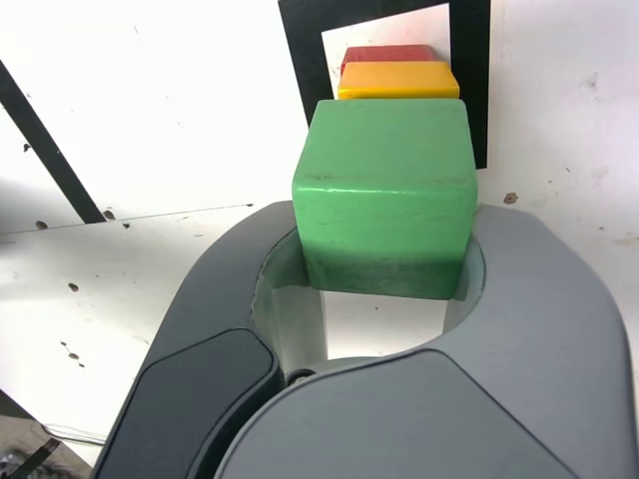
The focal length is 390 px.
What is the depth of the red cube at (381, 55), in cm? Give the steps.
True size ≈ 4.4 cm
Endpoints: (343, 61), (433, 48)
Size in pixels = √((433 - 343)² + (61 - 48)²) = 91 px
Depth = focal length × true size / size in pixels = 390 × 4.4 / 91 = 18.9 cm
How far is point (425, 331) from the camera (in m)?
0.314
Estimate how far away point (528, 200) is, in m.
0.233
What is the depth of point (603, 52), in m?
0.182
